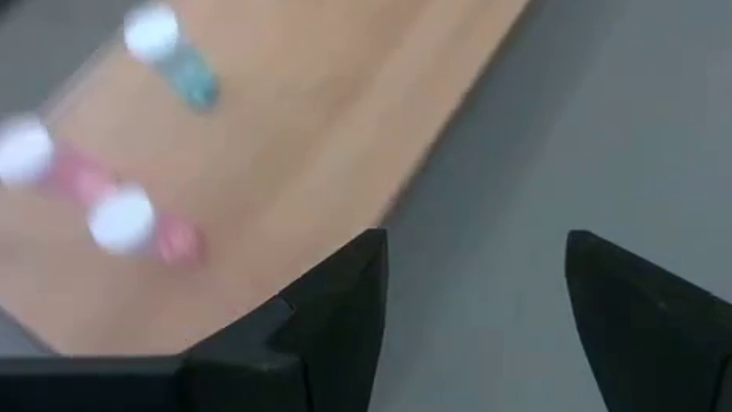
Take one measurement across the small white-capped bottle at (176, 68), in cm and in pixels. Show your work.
Physical size ≈ 6.7 cm
Endpoints: (137, 9), (203, 110)
Size in the image = √((203 − 137)² + (110 − 9)²) = 121 px
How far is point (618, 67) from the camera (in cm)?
37.2
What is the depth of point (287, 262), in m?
0.275
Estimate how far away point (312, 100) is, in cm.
30.7
